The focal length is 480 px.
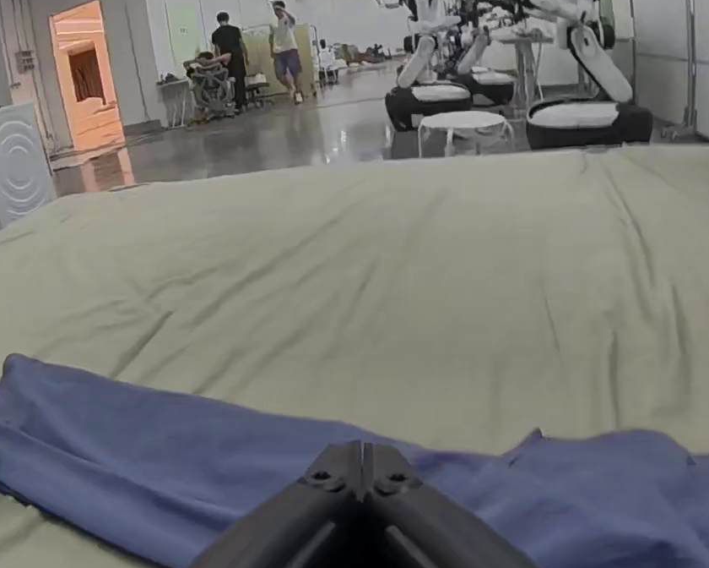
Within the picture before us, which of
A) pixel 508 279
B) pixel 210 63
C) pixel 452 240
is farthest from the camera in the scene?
pixel 210 63

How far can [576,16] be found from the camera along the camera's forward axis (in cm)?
200.3

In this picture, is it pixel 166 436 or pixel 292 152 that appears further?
pixel 292 152

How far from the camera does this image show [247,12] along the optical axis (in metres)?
7.239

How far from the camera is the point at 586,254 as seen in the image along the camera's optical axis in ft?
1.746

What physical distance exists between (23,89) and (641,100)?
8441 millimetres

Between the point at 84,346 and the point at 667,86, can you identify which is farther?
the point at 667,86

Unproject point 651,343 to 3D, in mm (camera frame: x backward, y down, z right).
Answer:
(-366, 56, 257)

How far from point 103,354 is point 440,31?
3810mm

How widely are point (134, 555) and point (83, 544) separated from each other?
0.132ft

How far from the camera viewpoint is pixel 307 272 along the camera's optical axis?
1.928ft

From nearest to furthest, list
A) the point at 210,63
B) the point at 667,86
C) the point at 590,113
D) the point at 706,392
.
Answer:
the point at 706,392 → the point at 590,113 → the point at 667,86 → the point at 210,63

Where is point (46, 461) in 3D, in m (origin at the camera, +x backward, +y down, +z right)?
(-0.312, 0.143, -0.239)

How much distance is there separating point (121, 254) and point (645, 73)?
166.62 inches

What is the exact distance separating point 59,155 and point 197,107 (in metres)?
2.356

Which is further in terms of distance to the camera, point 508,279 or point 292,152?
point 292,152

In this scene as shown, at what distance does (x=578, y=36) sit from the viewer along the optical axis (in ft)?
7.147

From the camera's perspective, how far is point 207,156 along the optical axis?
14.276 feet

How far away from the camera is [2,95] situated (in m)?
5.861

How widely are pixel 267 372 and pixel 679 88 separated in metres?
3.781

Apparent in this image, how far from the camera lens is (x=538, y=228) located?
2.054 ft

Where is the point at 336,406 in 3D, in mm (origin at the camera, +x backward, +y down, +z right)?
(-361, 94, -14)

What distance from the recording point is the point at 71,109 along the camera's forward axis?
6783mm
